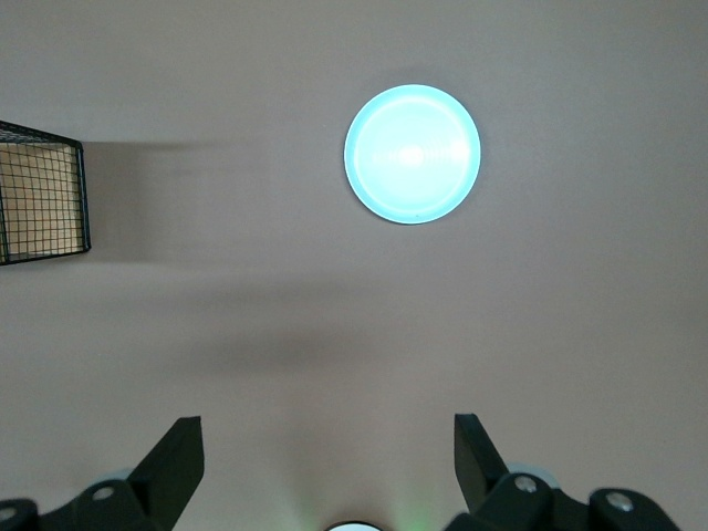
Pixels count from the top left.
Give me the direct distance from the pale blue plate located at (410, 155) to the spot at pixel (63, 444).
69.4 centimeters
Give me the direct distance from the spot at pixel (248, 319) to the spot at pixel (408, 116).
36.9 centimeters
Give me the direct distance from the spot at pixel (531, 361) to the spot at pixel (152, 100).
66.0 centimeters
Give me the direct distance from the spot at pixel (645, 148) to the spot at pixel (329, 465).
64.9 centimeters
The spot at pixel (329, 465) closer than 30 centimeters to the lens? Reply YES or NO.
NO
